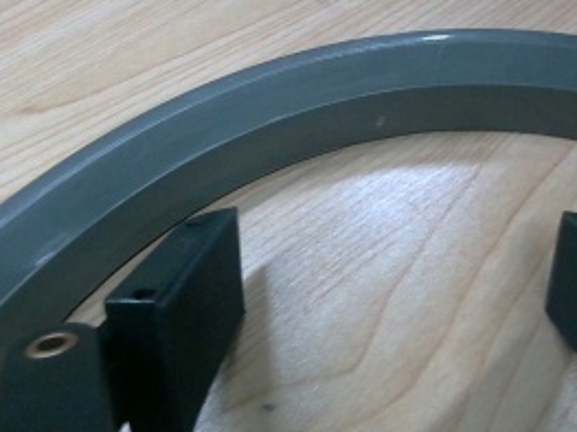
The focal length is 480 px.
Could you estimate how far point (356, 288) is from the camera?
10.6cm

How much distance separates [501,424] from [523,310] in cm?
2.5

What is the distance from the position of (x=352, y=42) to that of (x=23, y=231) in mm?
82

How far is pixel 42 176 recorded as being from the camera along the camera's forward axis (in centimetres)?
10.4

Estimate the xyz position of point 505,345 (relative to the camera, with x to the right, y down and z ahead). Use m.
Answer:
(0.046, 0.028, 0.096)

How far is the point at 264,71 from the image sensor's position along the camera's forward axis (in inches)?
4.44

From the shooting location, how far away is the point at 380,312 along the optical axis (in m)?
0.103

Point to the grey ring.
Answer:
(380,82)

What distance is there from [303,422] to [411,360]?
2.5 centimetres

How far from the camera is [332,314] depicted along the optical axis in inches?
4.09

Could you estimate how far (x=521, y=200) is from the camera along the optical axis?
112 millimetres

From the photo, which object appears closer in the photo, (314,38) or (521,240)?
(521,240)

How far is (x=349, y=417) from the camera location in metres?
0.093

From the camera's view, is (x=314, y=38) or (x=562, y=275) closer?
(x=562, y=275)

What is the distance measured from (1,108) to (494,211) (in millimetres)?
136

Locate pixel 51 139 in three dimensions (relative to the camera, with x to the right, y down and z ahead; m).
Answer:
(-0.062, -0.020, 0.136)

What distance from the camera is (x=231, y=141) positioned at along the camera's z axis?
0.362 ft

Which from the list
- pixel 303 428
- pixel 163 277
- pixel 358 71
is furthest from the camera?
pixel 358 71
